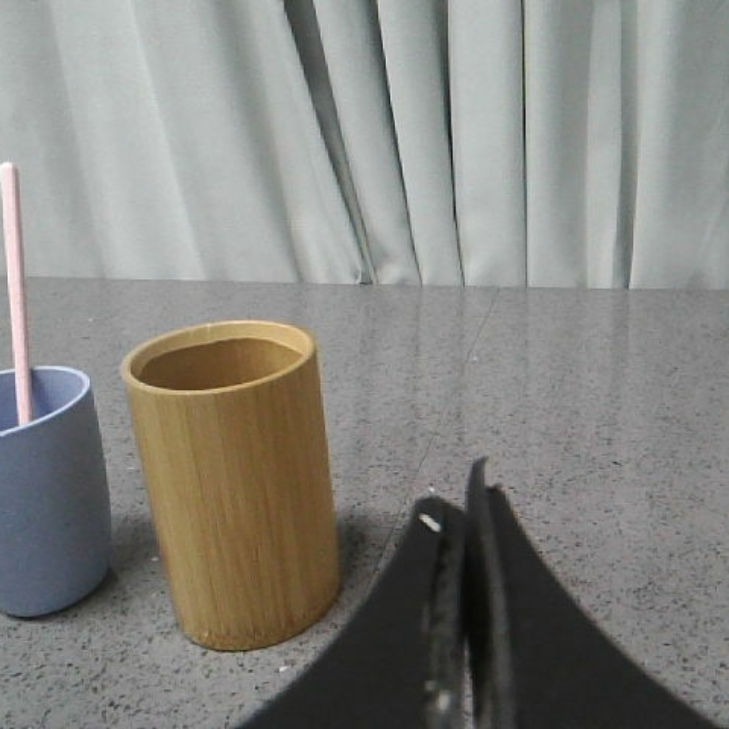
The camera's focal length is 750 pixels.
the bamboo holder at 225,394 max extent: 0.150 meters
width of the bamboo holder at 225,394: 0.077 meters
nearer the camera, the bamboo holder at 225,394 or the blue cup at 38,517: The bamboo holder
